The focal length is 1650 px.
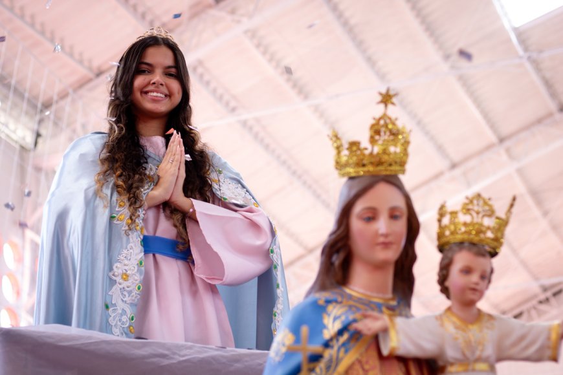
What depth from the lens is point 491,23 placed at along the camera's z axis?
21396 mm

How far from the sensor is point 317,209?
82.5 ft

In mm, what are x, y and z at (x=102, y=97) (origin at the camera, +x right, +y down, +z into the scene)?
(-2044, -1024, 18846)

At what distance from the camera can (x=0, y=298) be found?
52.7 ft

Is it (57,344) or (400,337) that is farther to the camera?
(57,344)

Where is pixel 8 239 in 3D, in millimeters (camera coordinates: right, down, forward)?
(-2766, 527, 16691)

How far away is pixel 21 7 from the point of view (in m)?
16.7

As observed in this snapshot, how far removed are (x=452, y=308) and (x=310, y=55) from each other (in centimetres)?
1700

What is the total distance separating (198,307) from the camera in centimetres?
581

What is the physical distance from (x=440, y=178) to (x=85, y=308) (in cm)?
2051

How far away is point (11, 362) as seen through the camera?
478cm

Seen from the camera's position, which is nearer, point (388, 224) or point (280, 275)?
point (388, 224)

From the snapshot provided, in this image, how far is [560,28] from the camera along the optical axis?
21.9 m

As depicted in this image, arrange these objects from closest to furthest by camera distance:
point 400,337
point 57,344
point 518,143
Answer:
point 400,337
point 57,344
point 518,143

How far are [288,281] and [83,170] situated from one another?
72.2 ft

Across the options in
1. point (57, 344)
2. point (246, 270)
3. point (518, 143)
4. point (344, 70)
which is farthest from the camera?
point (518, 143)

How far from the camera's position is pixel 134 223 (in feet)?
18.7

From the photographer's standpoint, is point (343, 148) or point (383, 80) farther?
point (383, 80)

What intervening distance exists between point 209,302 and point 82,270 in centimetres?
55

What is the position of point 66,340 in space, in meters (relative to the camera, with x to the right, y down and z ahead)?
(-0.63, 0.45, 4.85)

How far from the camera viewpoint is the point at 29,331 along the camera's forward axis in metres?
4.79

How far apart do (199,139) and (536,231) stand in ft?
77.5

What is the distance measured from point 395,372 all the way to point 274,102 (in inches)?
705
